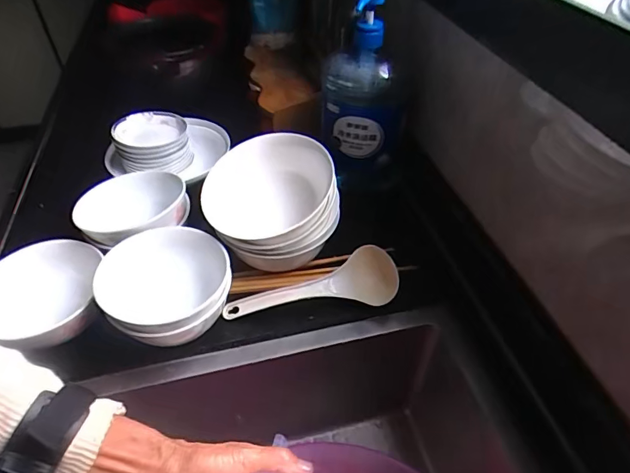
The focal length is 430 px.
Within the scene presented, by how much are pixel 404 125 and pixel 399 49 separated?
0.105m

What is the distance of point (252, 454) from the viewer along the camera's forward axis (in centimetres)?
33.7

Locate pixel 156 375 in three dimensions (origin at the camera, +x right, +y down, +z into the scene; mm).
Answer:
(-162, 142, 453)

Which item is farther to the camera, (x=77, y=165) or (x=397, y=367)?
(x=77, y=165)

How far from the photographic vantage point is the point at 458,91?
501mm

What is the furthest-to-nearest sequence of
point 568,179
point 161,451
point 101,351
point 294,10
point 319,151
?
point 294,10, point 568,179, point 319,151, point 101,351, point 161,451

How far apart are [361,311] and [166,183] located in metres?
0.303

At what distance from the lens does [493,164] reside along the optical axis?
588 millimetres

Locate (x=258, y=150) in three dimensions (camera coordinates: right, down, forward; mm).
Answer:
(-72, -109, 551)

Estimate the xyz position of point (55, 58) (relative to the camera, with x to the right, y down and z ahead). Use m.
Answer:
(-1.106, -0.759, 1.859)

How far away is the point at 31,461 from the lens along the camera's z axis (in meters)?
0.299

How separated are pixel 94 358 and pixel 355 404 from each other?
1.211 ft

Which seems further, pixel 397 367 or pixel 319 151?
pixel 397 367

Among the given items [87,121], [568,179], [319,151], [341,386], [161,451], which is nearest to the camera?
[161,451]

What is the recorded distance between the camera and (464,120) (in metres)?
0.542

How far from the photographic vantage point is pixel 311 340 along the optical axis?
48.4cm

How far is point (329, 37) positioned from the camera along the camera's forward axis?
74.9 cm

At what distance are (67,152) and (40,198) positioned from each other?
0.517 feet

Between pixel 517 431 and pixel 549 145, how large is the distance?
1.158 ft

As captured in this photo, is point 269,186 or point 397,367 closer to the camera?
point 269,186

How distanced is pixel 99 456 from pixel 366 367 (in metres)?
0.393

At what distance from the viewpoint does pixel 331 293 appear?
0.503m

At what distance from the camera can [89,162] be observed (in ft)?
3.622
